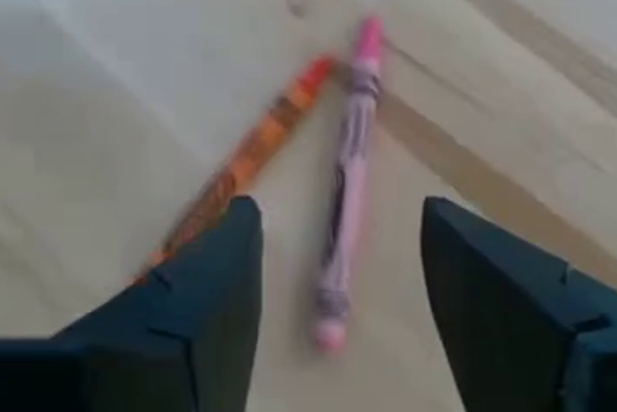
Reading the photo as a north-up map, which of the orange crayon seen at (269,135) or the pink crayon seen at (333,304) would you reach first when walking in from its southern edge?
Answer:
the pink crayon
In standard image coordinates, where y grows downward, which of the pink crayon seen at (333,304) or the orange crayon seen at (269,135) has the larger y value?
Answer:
the pink crayon
